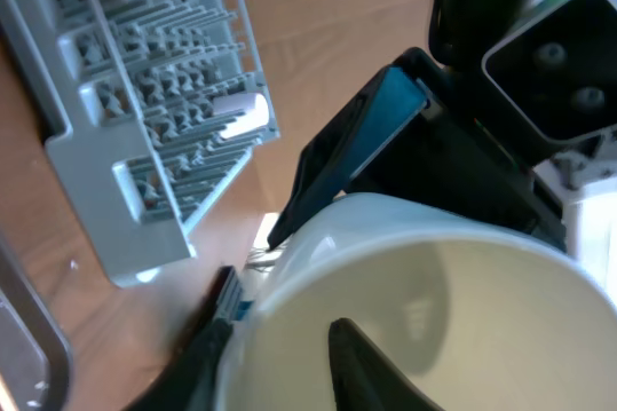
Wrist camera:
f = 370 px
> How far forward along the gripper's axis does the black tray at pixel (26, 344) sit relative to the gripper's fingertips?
About 13.9 cm along the axis.
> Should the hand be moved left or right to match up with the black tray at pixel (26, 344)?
Confirmed: left.
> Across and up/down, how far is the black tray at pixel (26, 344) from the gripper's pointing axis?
It's 19.5 cm left and 15.1 cm down.
